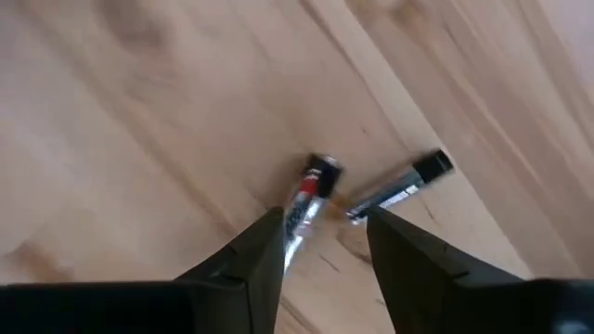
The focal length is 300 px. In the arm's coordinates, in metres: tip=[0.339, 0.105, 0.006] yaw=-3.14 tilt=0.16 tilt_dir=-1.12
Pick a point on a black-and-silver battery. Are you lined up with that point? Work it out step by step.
Black-and-silver battery: pixel (322, 171)
Spot straight below the gripper: (330, 205)
Gap right in the picture ≈ -0.004 m
Gap up in the picture ≈ 0.015 m
Picture right, in the arm's axes = (cos(yaw), sin(yaw)) = (cos(-3.14), sin(-3.14)) = (-1.000, -0.002)
Picture up, in the arm's axes = (-sin(yaw), cos(yaw)) = (0.002, -1.000)
Move = gap right * picture right + gap up * picture up = -0.004 * (-1.000, -0.002) + 0.015 * (0.002, -1.000) = (0.004, -0.015) m
Goal = tip + move = (0.339, 0.105) + (0.004, -0.015) = (0.343, 0.090) m
Length of the move = sqrt(0.004^2 + (-0.015)^2) = 0.016 m
Lined up (within 0.02 m)? 0.016 < 0.02, so yes
